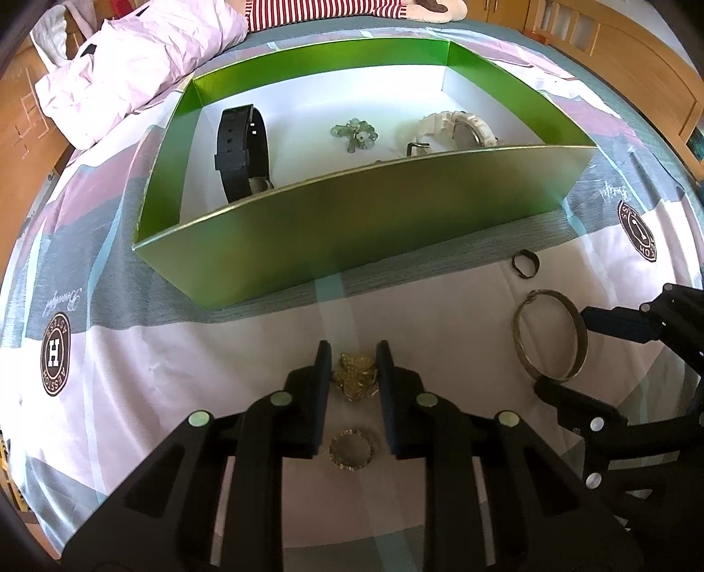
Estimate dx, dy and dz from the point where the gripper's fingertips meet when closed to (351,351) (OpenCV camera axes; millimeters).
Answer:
(0, 2, 4)

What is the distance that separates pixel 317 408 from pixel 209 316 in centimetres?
9.9

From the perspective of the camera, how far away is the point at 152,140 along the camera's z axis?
23.4cm

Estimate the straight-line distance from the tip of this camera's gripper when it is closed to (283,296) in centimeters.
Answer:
4.9

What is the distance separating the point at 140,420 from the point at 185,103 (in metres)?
0.230

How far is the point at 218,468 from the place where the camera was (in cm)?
5.9

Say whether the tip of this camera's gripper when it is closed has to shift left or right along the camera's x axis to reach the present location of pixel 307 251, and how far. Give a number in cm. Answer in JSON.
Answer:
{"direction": "left", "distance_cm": 2.1}

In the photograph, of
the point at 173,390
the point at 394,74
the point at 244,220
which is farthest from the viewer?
the point at 394,74

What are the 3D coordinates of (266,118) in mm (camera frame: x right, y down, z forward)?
(-88, -165, 231)

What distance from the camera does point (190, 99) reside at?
0.163 metres

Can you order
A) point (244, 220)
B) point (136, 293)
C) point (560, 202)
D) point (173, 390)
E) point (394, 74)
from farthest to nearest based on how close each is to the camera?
point (394, 74) > point (560, 202) > point (136, 293) > point (173, 390) > point (244, 220)

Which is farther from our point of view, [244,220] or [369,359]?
[369,359]

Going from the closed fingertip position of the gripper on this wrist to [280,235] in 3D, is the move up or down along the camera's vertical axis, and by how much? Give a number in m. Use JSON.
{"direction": "up", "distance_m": 0.053}

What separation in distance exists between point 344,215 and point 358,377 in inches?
2.86

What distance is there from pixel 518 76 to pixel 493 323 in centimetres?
51.3

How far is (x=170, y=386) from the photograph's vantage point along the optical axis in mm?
123

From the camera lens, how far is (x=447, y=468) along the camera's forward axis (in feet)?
0.165

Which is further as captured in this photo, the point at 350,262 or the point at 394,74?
the point at 394,74

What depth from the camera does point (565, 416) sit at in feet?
0.296

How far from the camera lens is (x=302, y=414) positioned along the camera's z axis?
7.6cm

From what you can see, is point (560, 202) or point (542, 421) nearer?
point (542, 421)

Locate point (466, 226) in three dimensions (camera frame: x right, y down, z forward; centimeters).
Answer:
(7.1, -3.3, 15.5)

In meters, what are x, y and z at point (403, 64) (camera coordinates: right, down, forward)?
(0.055, -0.231, 0.218)

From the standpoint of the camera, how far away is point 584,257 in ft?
0.509

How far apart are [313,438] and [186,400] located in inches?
3.93

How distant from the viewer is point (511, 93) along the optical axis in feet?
0.552

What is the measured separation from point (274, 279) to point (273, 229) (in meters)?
0.039
